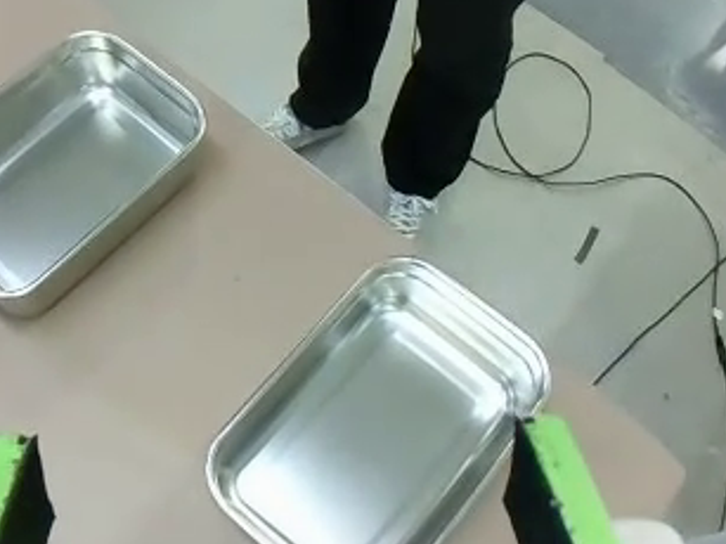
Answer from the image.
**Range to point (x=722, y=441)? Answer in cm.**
About 143.3 cm.

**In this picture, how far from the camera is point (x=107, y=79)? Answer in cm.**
About 57.0 cm.

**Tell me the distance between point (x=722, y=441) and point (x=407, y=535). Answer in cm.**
About 116.1 cm.

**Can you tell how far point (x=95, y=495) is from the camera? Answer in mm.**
About 474 mm.

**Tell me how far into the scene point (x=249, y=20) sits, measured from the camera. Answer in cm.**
About 173.5 cm.

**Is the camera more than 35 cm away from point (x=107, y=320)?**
Yes.

